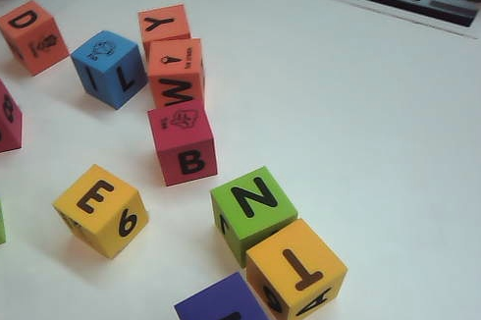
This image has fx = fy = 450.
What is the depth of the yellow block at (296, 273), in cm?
32.4
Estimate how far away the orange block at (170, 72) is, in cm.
43.4
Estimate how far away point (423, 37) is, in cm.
48.9
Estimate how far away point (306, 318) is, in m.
0.340
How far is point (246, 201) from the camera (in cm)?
34.0
